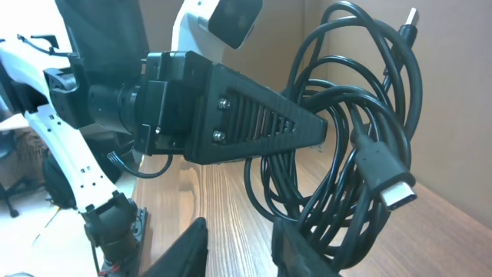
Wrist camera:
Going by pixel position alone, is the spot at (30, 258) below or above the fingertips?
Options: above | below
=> below
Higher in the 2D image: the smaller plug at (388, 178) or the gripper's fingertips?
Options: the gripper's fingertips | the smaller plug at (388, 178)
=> the smaller plug at (388, 178)
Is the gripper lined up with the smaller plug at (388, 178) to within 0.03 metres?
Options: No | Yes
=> No
